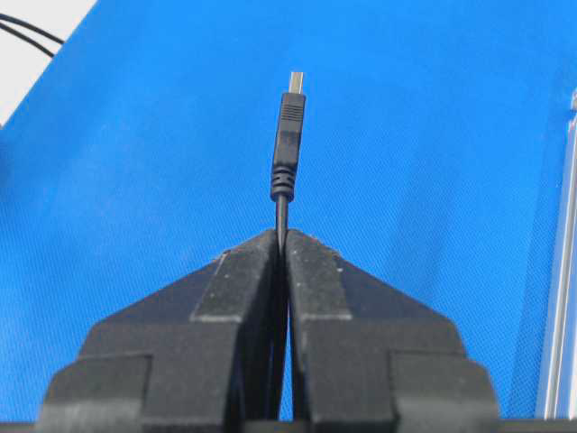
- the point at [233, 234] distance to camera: 10.1 in
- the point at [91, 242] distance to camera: 10.0 in
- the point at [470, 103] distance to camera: 11.8 in
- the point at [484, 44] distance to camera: 12.7 in
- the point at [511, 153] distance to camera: 11.2 in
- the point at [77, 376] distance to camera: 2.7 in
